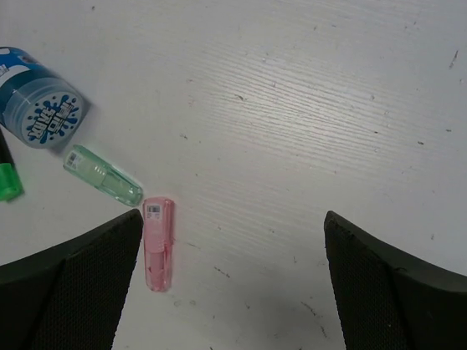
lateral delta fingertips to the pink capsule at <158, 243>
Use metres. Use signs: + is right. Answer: -0.071
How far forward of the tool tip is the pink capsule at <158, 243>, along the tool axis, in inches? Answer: 2.2
